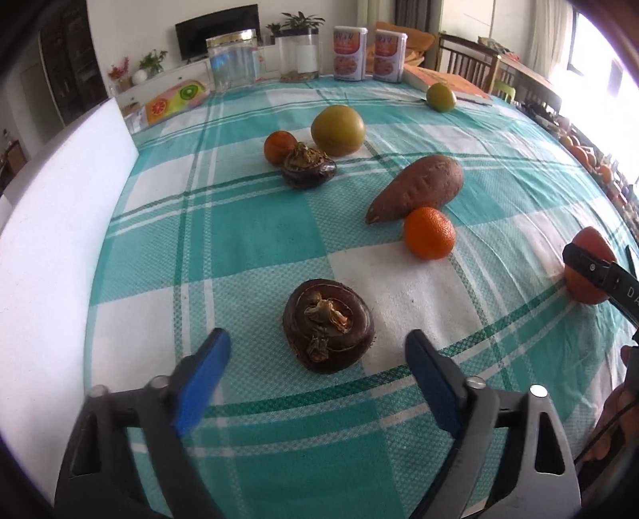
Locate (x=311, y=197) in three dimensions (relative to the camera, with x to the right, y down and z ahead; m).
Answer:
(-0.004, -0.051, 0.183)

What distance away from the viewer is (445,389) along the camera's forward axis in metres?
0.067

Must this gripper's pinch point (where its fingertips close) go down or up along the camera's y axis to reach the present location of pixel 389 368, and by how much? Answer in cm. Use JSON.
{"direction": "down", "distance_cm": 1.8}

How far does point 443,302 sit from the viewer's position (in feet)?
0.434

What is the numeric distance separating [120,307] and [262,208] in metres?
0.130

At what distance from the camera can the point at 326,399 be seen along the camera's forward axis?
0.107 meters

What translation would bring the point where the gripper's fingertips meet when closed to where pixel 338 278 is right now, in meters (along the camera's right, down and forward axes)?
(0.013, -0.027, 0.013)

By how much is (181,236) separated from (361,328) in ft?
0.472

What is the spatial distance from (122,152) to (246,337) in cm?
27.6

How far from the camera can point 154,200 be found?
19.2cm

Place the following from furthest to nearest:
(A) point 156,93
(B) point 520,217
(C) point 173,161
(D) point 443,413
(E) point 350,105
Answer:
(A) point 156,93 → (E) point 350,105 → (C) point 173,161 → (B) point 520,217 → (D) point 443,413

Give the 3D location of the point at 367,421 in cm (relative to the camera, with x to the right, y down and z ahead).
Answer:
(2.5, 7.6, 9.9)

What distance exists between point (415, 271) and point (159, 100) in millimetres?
479

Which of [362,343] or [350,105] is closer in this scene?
[362,343]

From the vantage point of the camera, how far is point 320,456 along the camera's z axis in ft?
0.297

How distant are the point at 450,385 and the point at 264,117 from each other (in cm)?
33.2

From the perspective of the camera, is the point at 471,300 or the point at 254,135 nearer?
the point at 471,300

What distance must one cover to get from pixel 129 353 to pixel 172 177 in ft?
0.583

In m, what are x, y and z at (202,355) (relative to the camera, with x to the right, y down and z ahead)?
(-0.046, 0.037, 0.087)

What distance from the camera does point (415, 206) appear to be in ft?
0.487

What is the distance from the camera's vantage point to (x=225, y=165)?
21.4cm

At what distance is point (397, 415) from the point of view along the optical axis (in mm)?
99

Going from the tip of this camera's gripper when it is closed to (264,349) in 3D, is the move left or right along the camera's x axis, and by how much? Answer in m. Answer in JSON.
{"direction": "left", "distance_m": 0.027}

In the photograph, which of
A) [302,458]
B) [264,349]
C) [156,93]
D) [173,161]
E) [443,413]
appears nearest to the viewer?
[443,413]

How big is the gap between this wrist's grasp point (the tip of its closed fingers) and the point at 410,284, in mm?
61

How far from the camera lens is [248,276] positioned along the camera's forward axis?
14.5cm

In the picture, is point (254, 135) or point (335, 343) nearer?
point (335, 343)
